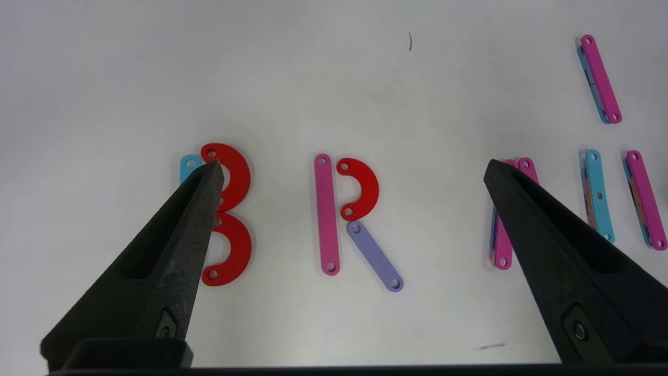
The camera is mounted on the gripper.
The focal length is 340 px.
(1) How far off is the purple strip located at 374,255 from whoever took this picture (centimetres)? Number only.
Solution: 35.8
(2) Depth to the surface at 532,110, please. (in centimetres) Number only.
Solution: 43.6
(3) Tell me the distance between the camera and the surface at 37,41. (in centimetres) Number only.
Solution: 35.2
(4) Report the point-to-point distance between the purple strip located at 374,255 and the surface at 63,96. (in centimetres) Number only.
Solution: 36.3
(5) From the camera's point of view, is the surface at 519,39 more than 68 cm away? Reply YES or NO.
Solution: NO
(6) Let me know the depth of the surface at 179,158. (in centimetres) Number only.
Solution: 34.9
